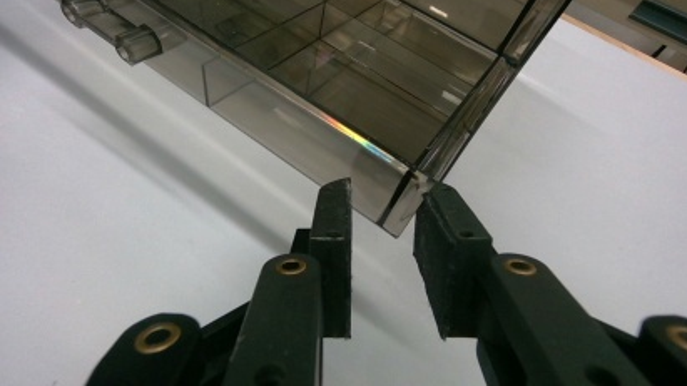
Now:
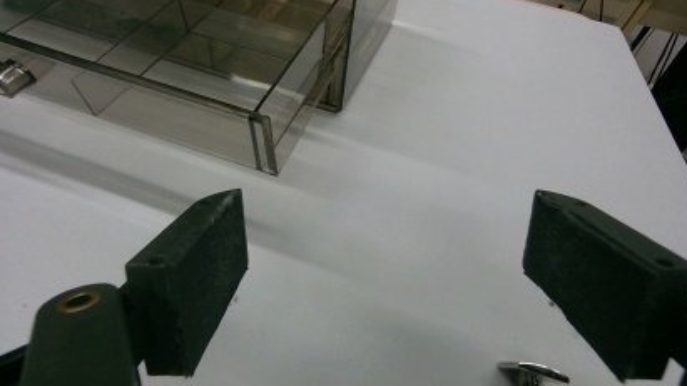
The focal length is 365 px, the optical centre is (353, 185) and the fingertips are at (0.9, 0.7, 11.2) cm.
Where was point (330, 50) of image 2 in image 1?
[468, 125]
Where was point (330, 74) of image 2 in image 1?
[458, 146]
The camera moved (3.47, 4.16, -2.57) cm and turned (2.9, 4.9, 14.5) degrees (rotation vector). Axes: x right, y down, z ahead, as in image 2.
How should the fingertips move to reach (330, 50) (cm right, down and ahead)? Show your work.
Same point in image 1: (468, 125)
Lens distortion: small
With the camera's turn undone = (468, 125) rotated by (-2.9, -4.9, -14.5) degrees = (418, 123)
Disparity in x = 418 - 330 = 88 px
Pixels from centre = 418 - 353 = 65 px
Depth = (focal length · move right - pixels from centre · move ahead) / disparity = (365 · 3.47 - 65 · (-2.57)) / 88 = (1266.55 - (-167.05)) / 88 = 1433.6 / 88 = 16.3 cm
Right of the camera = (x - centre x) · depth / focal length = (330 - 353) · 16.3 / 365 = -1.0 cm
Down from the camera = (y - centre y) · depth / focal length = (50 - 185) · 16.3 / 365 = -6.0 cm
From the fingertips = (right, down, depth) - fingertips = (-1.0, -6.0, 16.3) - (0.9, 0.7, 11.2) = (-1.9, -6.7, 5.1) cm
Between the fingers? no
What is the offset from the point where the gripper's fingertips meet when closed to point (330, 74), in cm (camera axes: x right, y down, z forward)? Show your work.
Same point in image 1: (458, 146)
Lens distortion: small
With the camera's turn undone = (458, 146) rotated by (-2.9, -4.9, -14.5) degrees = (414, 144)
Disparity in x = 414 - 330 = 84 px
Pixels from centre = 414 - 353 = 61 px
Depth = (focal length · move right - pixels from centre · move ahead) / disparity = (365 · 3.47 - 61 · (-2.57)) / 84 = (1266.55 - (-156.77)) / 84 = 1423.32 / 84 = 16.9 cm
Right of the camera = (x - centre x) · depth / focal length = (330 - 353) · 16.9 / 365 = -1.1 cm
Down from the camera = (y - centre y) · depth / focal length = (74 - 185) · 16.9 / 365 = -5.1 cm
From the fingertips = (right, down, depth) - fingertips = (-1.1, -5.1, 16.9) - (0.9, 0.7, 11.2) = (-2.0, -5.8, 5.7) cm
Between the fingers? no
